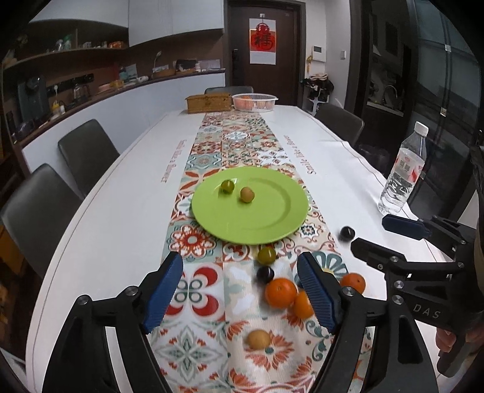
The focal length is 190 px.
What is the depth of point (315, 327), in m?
0.186
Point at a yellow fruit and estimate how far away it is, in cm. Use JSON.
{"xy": [257, 338], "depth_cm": 16.6}
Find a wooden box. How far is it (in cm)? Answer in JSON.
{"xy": [209, 102], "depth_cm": 91.6}
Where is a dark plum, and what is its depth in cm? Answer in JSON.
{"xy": [265, 274], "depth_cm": 22.5}
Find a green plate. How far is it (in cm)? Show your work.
Position in the image: (266, 218)
Edges: (191, 199), (308, 212)
Span in the image = sqrt((308 - 191)^2 + (212 - 199)^2) = 118 px
Actual span ≈ 21.5 cm
Distance from the camera = focal length * actual span / span in the image = 190 * 21.5 / 118 = 34.6 cm
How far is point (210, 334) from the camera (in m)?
0.187
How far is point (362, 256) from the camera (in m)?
0.126
